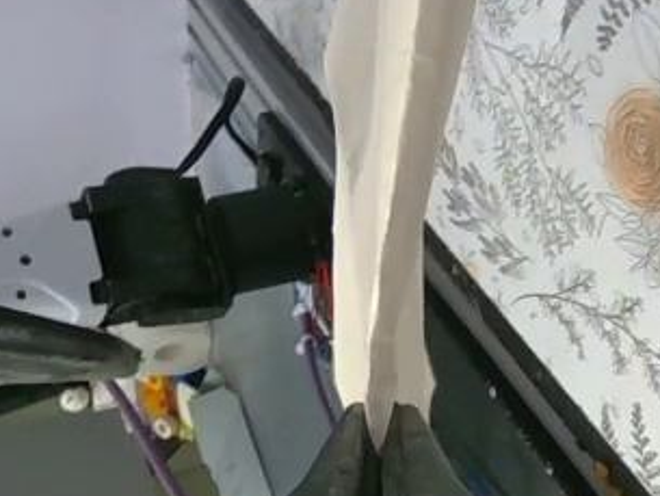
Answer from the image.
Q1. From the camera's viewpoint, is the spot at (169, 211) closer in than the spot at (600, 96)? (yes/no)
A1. no

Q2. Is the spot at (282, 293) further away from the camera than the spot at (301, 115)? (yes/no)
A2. yes

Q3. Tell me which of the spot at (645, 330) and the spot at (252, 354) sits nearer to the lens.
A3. That would be the spot at (645, 330).

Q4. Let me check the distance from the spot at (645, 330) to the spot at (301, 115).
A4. About 12.9 inches.

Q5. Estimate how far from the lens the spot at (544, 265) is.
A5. Roughly 14.5 inches.

